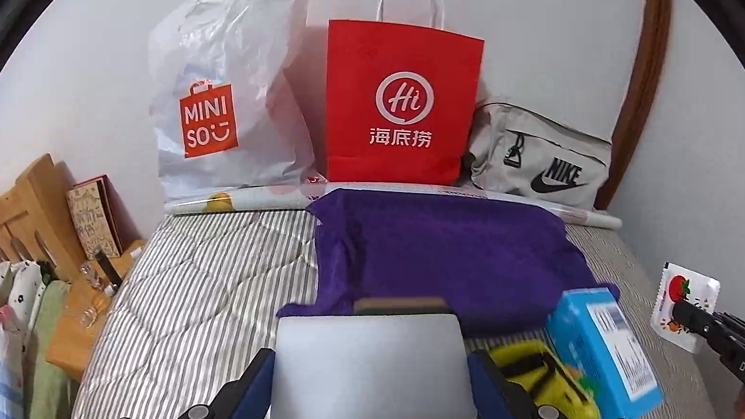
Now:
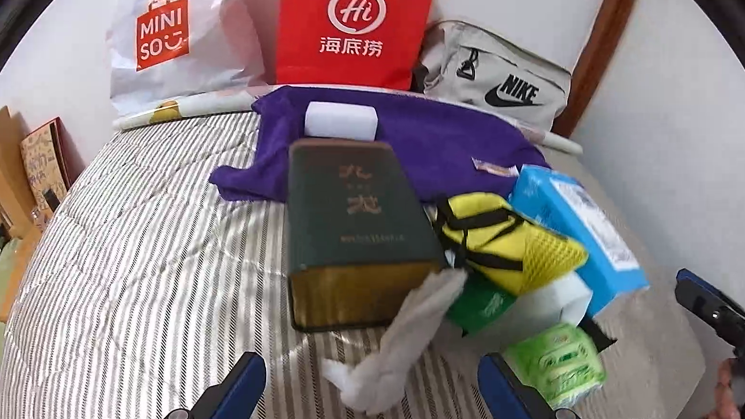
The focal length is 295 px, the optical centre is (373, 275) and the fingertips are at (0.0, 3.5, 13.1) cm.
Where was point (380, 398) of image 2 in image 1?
out of view
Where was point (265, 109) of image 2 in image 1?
[320, 217]
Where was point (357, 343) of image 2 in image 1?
out of view
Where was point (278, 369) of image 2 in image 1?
out of view
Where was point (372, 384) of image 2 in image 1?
out of view
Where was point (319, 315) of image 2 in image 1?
out of view
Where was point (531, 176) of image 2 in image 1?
[570, 304]
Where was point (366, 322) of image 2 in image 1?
out of view
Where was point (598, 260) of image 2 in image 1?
[616, 391]
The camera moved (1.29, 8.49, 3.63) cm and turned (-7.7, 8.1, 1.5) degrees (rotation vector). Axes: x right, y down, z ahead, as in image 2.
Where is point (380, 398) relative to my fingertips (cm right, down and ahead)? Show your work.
In image 1: out of view, so can't triangulate
Depth ≈ 14.8 cm
Right of the camera ≈ 0.4 cm
Down from the camera ≈ 6.5 cm
Offset = (right, down, depth) − fingertips = (0.4, 6.5, 14.8) − (0.0, 3.5, 13.1) = (0.4, 3.0, 1.7) cm
Between the fingers? no
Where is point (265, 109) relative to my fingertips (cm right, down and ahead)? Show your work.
In image 1: (320, 217)
Lens distortion: too large to triangulate
Depth ≈ 25.4 cm
Right of the camera ≈ -11.1 cm
Down from the camera ≈ -17.2 cm
Offset = (right, down, depth) − fingertips = (-11.1, -17.2, 25.4) − (0.0, 3.5, 13.1) = (-11.1, -20.7, 12.3) cm
Between the fingers? no
